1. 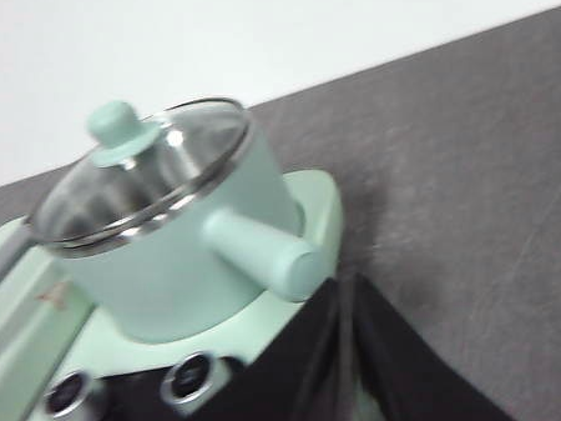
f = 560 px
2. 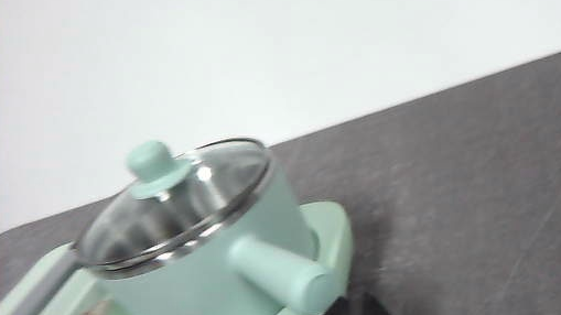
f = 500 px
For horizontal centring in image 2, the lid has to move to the right.
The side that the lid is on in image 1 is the left.
